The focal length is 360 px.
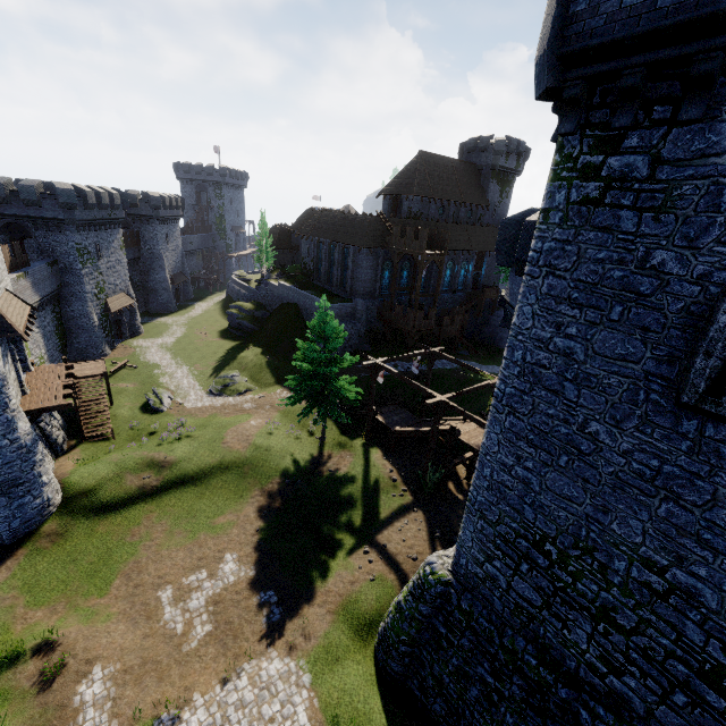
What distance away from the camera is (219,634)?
15164 mm

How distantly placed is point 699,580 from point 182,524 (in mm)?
22164

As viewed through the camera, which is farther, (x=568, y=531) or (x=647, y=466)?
(x=568, y=531)

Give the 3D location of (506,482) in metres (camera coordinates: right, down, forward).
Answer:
(3.96, 3.30, 10.01)

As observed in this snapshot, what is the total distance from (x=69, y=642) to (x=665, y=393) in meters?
21.3

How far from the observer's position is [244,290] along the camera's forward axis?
195ft

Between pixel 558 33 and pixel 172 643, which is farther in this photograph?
pixel 172 643

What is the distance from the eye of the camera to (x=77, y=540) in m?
19.0

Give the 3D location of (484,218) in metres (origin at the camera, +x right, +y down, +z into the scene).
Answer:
(18.25, -21.64, 54.31)

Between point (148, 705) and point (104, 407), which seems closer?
point (148, 705)

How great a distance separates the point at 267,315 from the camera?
51.2m

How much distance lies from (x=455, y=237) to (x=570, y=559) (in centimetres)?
4549

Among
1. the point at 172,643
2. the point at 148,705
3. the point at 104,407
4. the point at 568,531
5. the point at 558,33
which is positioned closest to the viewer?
the point at 558,33

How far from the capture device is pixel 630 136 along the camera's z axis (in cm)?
664

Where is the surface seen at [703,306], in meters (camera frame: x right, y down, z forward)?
(5.83, -0.96, 6.21)

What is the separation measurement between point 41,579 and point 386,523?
1684 cm

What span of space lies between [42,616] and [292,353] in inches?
1143

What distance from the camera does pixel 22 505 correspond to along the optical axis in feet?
59.9

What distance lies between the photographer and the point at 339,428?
2944cm

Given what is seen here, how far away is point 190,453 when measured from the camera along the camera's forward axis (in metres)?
25.0

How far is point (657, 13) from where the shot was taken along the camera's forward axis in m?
5.74

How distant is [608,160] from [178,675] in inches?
812

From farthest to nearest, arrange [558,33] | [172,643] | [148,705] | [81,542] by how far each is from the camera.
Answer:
1. [81,542]
2. [172,643]
3. [148,705]
4. [558,33]
